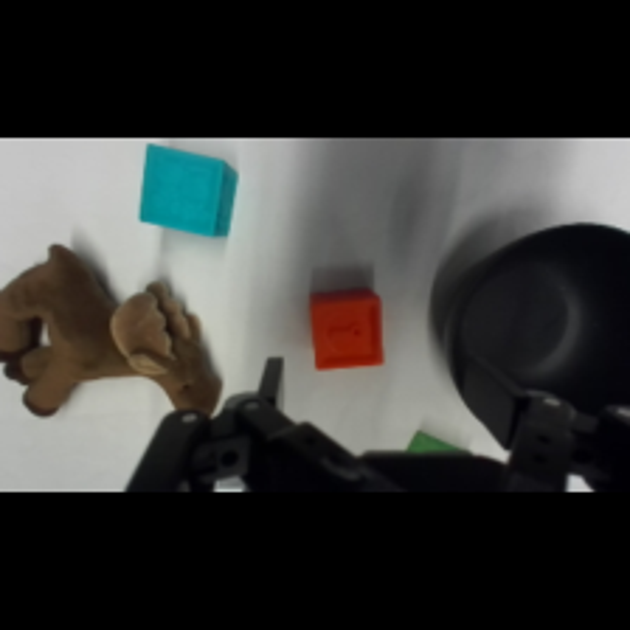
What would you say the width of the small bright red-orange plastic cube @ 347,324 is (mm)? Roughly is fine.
54 mm.
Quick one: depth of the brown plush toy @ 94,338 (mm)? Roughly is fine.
288 mm.
